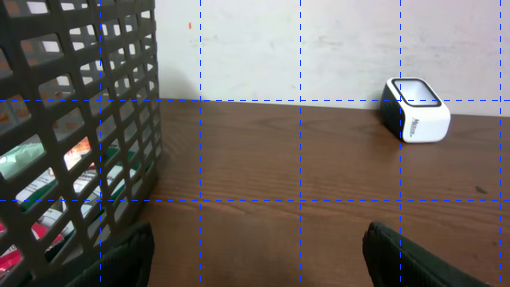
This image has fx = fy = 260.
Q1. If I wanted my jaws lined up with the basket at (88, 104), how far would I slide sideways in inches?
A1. Left by 5 inches.

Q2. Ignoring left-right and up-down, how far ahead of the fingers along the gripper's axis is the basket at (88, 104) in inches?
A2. About 4 inches.

